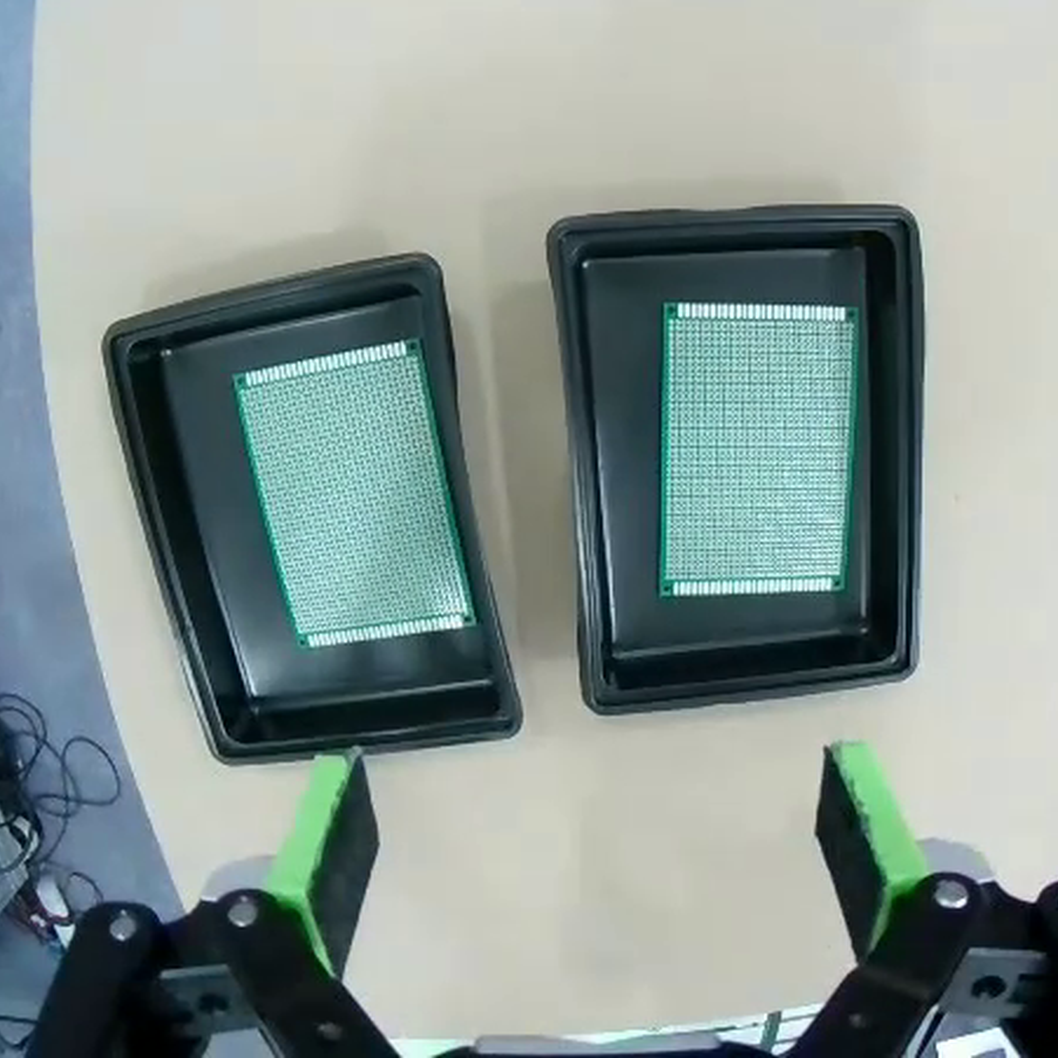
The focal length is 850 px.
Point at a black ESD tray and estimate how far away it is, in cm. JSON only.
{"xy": [655, 648], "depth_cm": 35.4}
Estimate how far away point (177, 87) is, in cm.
29.1
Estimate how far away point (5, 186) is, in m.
1.066
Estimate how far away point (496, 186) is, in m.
0.310
